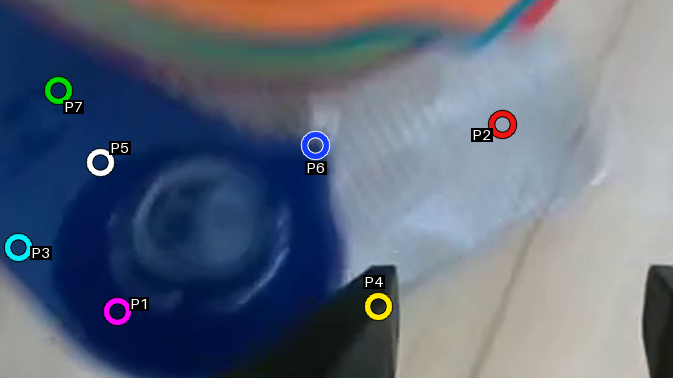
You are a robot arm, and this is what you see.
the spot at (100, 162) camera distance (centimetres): 14.8
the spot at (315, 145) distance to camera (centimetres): 15.4
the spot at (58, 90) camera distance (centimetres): 14.2
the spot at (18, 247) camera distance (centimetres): 15.1
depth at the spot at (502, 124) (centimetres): 16.1
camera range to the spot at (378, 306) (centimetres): 8.9
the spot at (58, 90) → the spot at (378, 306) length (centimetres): 8.6
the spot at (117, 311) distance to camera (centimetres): 15.9
